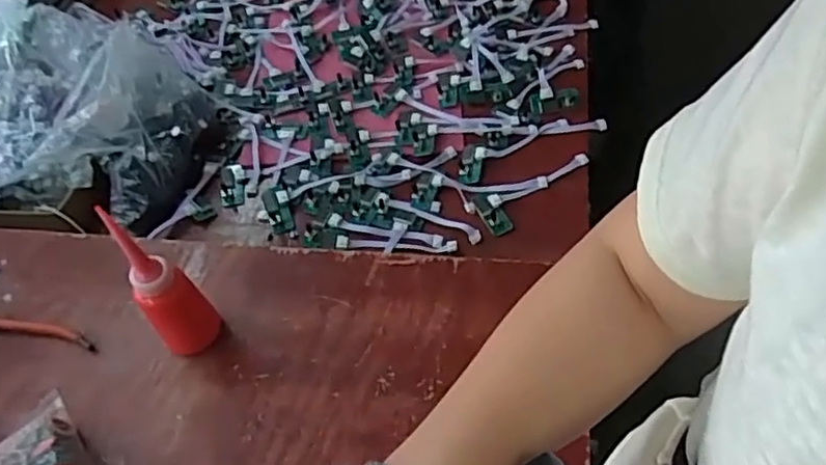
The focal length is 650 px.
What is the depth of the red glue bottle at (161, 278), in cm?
51.6
